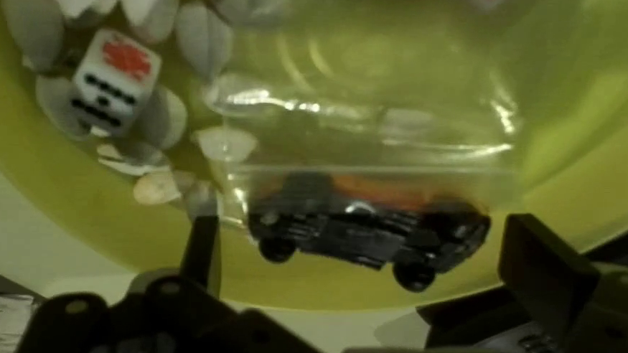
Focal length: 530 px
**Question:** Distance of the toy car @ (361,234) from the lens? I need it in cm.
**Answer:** It's roughly 14.8 cm from the lens.

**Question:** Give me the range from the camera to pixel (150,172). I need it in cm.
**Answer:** Pixel (150,172) sits about 13.7 cm away.

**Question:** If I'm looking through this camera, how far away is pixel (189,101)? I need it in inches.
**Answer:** 4.9 in from the camera.

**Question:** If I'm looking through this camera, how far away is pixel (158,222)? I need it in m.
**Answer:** 0.147 m.

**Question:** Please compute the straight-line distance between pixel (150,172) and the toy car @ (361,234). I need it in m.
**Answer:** Looks like 0.060 m.

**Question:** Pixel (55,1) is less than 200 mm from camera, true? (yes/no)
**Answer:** Yes.

